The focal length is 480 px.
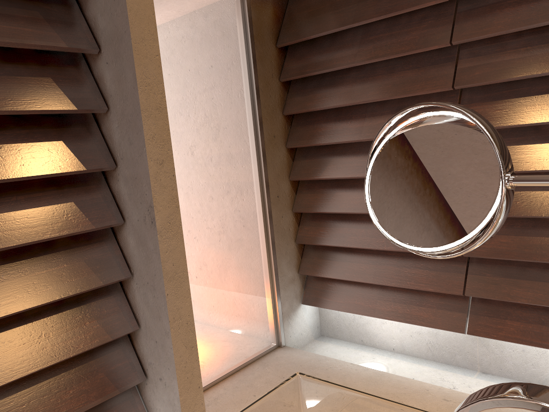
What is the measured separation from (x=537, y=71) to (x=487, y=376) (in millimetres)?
1455

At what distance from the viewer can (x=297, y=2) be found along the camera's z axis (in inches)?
107

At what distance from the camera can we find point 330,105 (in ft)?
8.26

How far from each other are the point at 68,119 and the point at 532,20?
1.77 m

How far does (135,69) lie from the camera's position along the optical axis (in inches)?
57.1

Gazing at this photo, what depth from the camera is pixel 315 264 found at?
9.18 feet

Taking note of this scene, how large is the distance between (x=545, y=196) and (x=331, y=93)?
45.4 inches

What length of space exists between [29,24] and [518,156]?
6.14 feet

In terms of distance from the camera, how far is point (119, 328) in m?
1.62

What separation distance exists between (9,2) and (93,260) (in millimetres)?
824

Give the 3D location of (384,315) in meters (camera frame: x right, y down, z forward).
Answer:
(0.58, 0.58, 2.52)

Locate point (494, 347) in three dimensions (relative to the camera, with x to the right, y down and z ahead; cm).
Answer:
(108, 70, 234)

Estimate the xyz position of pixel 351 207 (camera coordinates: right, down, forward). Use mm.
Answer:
(412, 10, 2549)

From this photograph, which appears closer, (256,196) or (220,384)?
(220,384)

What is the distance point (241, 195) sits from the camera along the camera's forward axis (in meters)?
2.54

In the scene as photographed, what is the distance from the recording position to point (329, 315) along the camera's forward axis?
2.98 meters

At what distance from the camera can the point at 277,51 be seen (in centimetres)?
271

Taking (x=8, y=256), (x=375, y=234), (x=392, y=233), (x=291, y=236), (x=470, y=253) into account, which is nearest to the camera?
(x=392, y=233)

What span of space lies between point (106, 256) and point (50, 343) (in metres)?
0.32

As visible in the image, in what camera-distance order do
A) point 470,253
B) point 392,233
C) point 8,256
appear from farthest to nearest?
1. point 470,253
2. point 8,256
3. point 392,233

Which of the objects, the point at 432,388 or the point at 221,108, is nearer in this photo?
the point at 432,388

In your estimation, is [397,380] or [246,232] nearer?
[397,380]

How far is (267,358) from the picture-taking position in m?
2.64
